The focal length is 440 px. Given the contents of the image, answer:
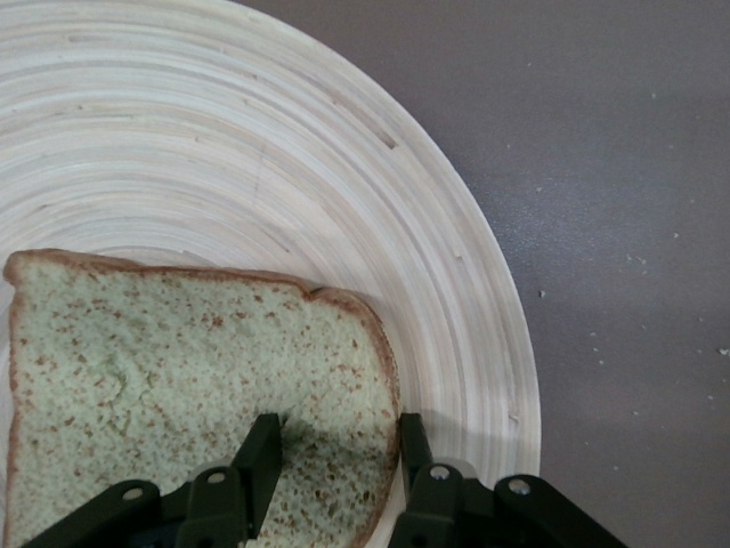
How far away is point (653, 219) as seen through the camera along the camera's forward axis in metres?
0.187

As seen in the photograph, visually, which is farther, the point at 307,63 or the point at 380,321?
the point at 380,321

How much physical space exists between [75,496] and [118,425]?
0.030m

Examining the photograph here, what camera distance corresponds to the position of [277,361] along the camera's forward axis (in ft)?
0.515

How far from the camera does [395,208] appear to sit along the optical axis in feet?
0.500

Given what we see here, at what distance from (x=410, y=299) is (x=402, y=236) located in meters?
0.023

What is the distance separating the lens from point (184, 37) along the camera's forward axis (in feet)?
0.465

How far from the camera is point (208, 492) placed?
109 mm

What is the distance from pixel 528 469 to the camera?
15.4 cm

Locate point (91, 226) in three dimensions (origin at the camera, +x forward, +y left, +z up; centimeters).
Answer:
(16.4, 10.3, 1.8)

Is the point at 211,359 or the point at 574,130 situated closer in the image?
the point at 211,359

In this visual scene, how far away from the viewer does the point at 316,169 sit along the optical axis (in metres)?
0.155

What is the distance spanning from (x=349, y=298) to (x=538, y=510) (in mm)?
87

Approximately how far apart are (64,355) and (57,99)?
8.8 centimetres

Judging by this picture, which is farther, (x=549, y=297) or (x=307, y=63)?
(x=549, y=297)

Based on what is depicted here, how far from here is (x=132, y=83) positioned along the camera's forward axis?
0.148m

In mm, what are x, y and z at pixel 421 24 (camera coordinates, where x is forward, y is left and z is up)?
(185, -23, 106)
